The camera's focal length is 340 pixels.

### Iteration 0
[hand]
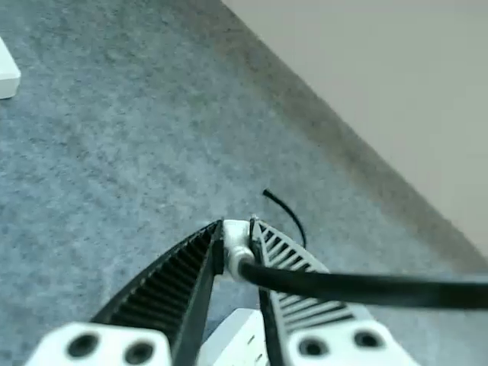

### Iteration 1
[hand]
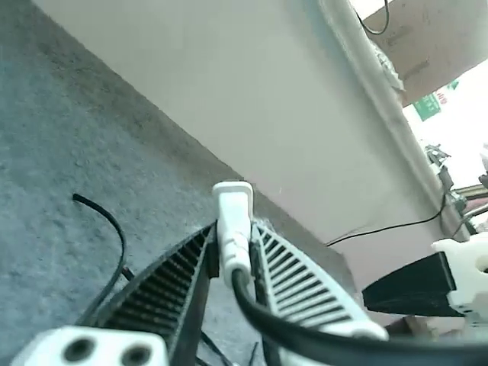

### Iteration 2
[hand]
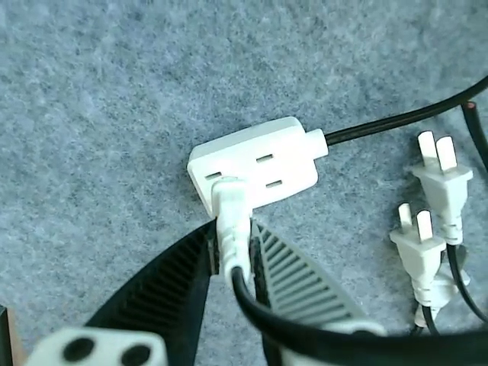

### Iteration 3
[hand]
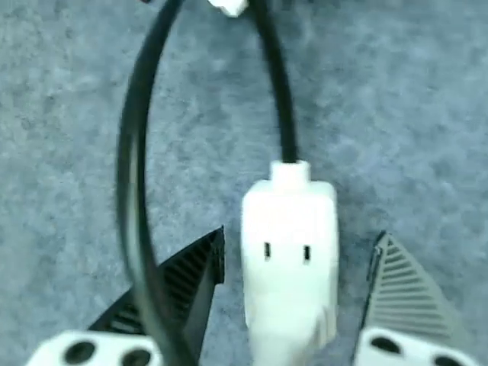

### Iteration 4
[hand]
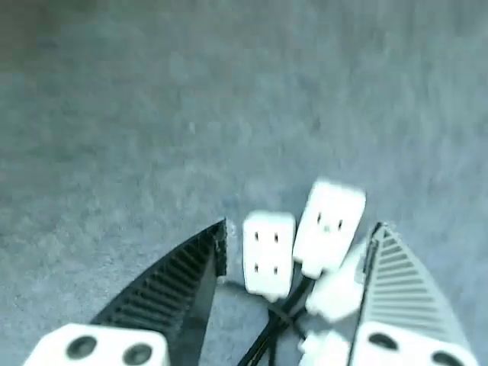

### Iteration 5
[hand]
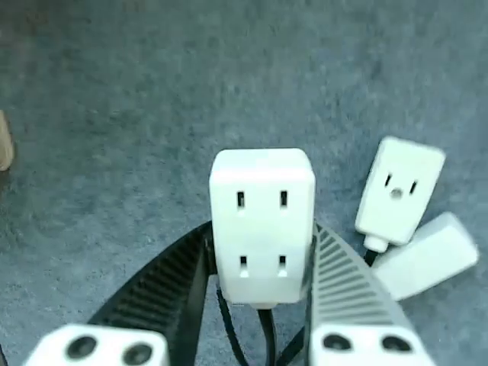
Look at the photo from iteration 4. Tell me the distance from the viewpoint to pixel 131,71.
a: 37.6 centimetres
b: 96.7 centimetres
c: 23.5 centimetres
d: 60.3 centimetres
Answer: c
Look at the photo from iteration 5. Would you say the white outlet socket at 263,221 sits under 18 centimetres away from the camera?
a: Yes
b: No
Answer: a
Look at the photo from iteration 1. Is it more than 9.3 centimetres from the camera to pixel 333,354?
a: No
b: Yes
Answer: a
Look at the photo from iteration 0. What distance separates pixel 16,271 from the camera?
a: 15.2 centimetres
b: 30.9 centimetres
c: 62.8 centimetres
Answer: a
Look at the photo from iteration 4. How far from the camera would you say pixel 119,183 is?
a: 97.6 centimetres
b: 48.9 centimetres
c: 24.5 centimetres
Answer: c
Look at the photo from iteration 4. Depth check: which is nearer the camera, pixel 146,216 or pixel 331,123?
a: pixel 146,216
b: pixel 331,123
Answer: b
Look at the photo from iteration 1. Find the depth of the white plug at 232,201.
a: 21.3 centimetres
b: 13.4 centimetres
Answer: b
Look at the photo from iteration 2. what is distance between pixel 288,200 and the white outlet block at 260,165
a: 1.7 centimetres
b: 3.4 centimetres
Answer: b
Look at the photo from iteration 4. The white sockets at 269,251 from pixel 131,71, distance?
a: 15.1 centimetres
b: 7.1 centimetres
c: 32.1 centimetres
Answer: a
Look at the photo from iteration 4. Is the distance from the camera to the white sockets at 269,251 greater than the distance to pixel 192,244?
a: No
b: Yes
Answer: b
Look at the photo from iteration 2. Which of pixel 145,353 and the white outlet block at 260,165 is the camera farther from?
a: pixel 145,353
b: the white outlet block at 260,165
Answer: b
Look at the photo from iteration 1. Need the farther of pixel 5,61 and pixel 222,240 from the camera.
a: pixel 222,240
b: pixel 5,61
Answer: b
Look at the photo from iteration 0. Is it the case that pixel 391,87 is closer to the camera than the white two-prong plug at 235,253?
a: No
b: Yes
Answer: a
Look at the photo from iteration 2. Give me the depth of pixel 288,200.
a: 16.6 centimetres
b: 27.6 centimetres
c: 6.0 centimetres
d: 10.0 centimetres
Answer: a
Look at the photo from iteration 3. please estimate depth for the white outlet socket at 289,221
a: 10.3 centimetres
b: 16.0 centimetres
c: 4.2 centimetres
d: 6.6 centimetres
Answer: a
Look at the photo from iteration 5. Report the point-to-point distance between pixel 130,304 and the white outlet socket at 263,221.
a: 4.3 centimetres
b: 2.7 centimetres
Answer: a
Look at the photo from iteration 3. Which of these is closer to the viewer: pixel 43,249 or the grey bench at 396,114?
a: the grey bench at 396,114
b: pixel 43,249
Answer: a
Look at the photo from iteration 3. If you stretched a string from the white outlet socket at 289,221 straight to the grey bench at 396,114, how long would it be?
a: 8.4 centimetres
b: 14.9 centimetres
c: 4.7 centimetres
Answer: c
